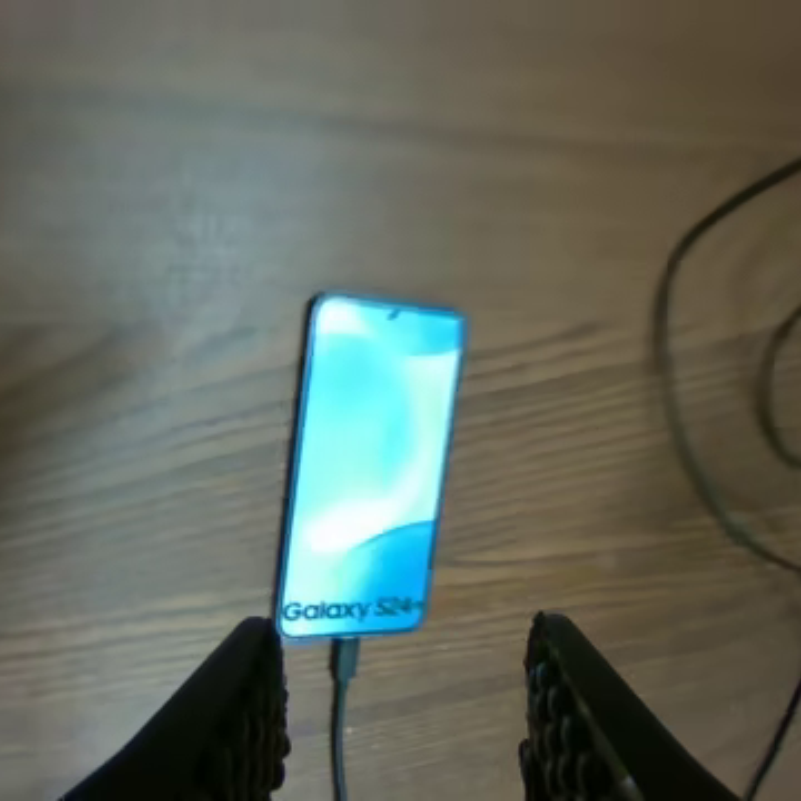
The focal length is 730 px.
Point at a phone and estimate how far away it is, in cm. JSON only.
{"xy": [386, 343], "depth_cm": 32.6}
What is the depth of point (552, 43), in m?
0.34
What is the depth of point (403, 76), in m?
0.32
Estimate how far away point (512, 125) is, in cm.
34.3
